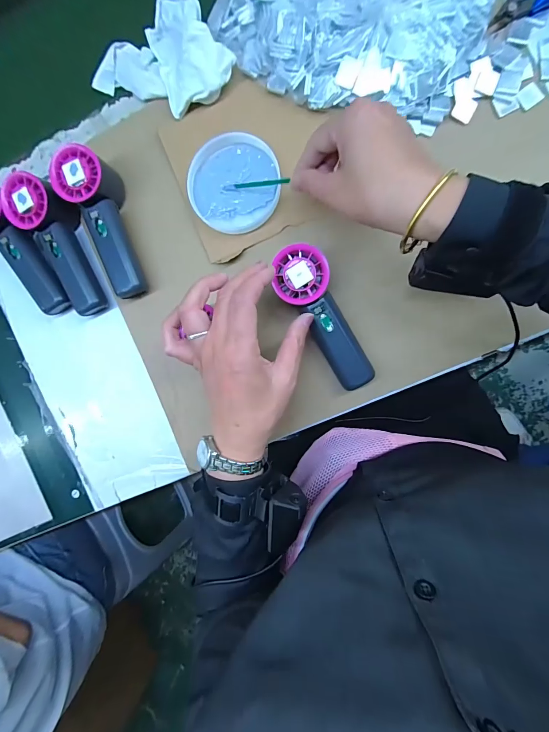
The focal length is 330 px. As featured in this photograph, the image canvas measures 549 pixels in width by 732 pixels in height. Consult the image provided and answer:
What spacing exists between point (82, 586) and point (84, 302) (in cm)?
53.1

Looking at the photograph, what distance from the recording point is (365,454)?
410 mm

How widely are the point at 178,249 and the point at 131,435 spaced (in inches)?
9.26

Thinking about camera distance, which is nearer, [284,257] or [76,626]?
[284,257]

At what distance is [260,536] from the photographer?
1.055 ft

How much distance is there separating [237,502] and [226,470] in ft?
0.103

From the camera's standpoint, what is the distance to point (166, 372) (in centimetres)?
40.0

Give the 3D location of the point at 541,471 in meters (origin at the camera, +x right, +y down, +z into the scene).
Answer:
(0.178, 0.070, 0.221)

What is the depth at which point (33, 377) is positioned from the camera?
42.6 centimetres

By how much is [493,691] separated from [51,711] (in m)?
0.691

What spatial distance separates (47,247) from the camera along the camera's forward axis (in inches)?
14.73

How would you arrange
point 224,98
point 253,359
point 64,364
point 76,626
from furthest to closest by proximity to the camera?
point 76,626 > point 64,364 > point 224,98 > point 253,359

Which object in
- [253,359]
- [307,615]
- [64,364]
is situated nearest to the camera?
[307,615]

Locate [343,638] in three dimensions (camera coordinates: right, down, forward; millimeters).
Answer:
(37, 146, 178)

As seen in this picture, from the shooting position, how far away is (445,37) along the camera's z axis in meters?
0.310

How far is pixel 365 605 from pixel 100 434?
360 mm

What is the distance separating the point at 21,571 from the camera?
572 millimetres

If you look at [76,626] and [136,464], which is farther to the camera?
[76,626]

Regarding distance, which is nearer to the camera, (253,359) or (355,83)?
(253,359)

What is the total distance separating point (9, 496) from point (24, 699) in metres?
0.296

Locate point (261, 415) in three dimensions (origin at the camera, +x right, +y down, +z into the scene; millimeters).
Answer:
(-11, 41, 278)

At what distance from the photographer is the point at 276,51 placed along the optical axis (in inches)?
13.66

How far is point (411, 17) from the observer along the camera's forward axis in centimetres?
30.7
